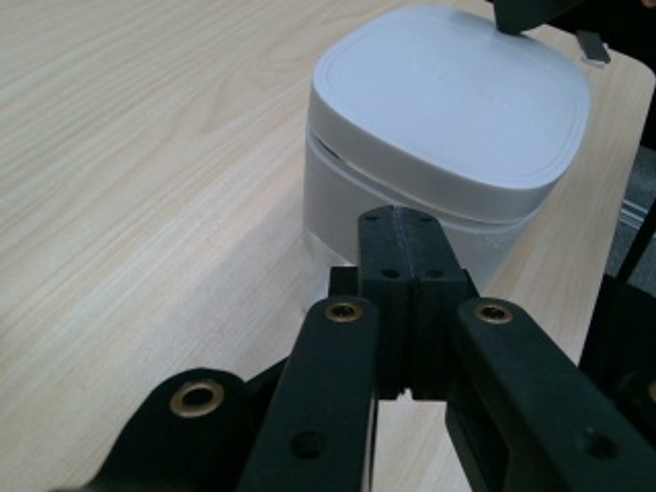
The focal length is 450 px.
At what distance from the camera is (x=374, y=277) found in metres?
0.085

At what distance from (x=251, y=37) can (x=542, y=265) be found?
26.8 cm

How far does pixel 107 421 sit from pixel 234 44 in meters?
0.272

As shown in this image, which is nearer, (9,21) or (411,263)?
(411,263)

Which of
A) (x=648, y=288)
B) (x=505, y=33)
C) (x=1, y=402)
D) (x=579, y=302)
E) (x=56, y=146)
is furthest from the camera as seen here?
(x=648, y=288)

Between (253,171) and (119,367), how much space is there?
126 millimetres

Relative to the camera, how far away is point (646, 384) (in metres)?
0.057

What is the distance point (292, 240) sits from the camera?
23.4cm

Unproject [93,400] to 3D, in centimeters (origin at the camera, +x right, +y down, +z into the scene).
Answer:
(-9.3, 6.1, 18.3)

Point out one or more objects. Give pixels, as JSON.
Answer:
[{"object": "container", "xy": [447, 128]}]

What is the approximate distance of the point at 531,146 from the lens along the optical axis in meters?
0.118

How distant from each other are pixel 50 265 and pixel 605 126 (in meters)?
0.364

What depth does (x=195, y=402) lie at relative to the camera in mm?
65

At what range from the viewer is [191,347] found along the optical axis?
198mm

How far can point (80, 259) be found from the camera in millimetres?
220

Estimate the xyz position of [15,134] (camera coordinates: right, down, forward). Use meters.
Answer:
(-0.178, -0.064, 0.266)

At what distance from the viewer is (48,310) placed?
0.669 feet

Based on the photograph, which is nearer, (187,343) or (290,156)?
(187,343)
